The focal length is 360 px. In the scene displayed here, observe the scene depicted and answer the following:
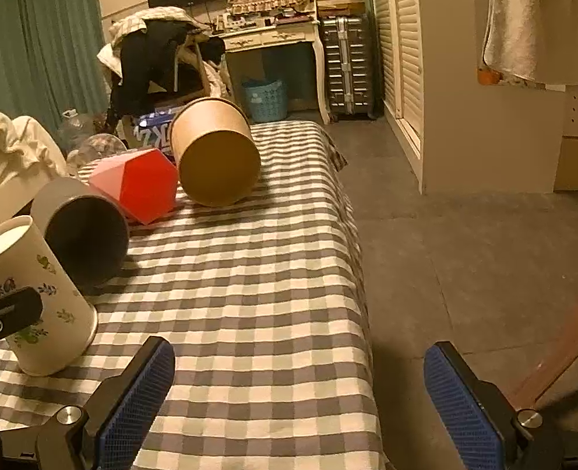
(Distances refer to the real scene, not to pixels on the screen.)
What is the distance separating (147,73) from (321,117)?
1310 millimetres

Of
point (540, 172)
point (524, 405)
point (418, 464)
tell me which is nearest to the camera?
point (524, 405)

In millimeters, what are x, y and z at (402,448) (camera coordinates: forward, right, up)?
(552, 205, -390)

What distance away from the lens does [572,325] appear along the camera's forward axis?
35.2 centimetres

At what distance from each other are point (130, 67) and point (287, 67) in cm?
131.5

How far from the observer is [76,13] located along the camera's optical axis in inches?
95.82

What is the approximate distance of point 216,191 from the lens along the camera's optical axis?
310 mm

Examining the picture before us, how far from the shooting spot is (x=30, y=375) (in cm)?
17.4

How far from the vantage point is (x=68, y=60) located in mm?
2685

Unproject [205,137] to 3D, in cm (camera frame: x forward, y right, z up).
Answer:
(28.2, -6.9, 8.0)

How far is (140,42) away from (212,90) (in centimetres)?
52.2

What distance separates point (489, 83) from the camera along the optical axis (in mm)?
1043

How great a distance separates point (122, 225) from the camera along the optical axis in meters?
0.254

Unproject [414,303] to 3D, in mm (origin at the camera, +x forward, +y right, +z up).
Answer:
(861, 317, -173)

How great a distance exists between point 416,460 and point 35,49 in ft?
13.511

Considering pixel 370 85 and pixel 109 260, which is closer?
pixel 109 260

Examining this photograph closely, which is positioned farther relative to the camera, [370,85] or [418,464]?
[370,85]

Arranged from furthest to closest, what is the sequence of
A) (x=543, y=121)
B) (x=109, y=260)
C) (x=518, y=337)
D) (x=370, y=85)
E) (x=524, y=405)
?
(x=370, y=85)
(x=543, y=121)
(x=518, y=337)
(x=524, y=405)
(x=109, y=260)

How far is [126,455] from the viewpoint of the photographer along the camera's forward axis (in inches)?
2.77

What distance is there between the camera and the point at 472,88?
41.99 inches

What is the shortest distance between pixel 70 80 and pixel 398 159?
3103mm

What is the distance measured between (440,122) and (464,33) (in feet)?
1.122

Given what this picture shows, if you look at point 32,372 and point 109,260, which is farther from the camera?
point 109,260
